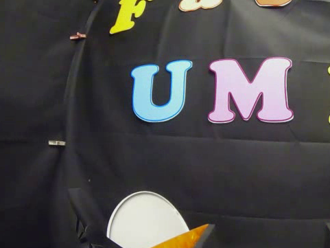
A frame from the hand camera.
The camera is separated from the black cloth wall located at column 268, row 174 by 84.1 centimeters.
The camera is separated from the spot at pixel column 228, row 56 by 94.2 centimeters.
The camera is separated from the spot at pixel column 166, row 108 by 107.9 centimeters.
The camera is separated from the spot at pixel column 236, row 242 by 92.1 centimeters.
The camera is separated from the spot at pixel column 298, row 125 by 78.2 centimeters.
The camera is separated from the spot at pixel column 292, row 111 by 79.7 centimeters.
